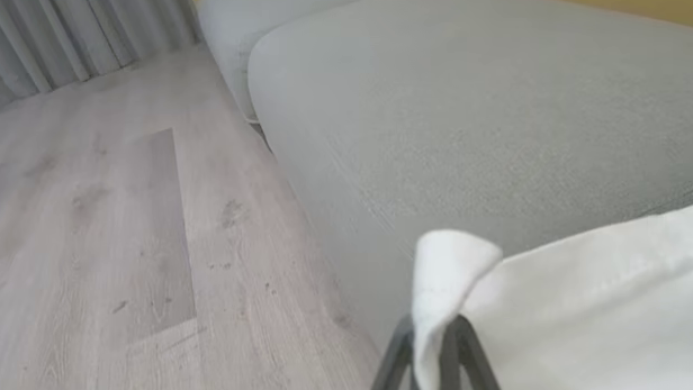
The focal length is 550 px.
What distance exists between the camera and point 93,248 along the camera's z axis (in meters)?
1.43

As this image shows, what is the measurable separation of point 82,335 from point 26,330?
0.16 meters

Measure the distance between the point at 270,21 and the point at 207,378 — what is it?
2.924ft

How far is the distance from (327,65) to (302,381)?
505mm

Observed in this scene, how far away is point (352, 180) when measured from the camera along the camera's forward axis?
62.2 centimetres

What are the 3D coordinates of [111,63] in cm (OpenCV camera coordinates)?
(-122.5, -67.9, 325.1)

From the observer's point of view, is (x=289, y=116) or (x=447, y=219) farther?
(x=289, y=116)

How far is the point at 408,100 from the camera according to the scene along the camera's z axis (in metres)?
0.70

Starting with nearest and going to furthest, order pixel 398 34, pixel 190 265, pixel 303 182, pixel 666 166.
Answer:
1. pixel 666 166
2. pixel 303 182
3. pixel 398 34
4. pixel 190 265

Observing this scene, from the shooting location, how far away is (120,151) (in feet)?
6.68

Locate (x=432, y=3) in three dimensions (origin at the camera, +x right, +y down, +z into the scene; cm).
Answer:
(16.7, -36.2, 110.3)

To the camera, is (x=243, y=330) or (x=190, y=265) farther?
(x=190, y=265)

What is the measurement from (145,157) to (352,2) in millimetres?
927

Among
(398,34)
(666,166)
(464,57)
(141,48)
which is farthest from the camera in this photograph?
(141,48)

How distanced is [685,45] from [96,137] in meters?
2.09

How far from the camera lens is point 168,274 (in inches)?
48.16

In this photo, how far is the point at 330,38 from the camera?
3.518ft

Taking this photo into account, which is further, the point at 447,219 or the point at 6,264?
the point at 6,264

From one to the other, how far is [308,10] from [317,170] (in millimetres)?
765

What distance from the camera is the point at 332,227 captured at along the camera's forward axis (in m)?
0.69

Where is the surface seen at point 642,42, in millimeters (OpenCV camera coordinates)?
(372, -195, 680)

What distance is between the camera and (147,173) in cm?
177.9

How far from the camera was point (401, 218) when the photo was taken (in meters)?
0.52
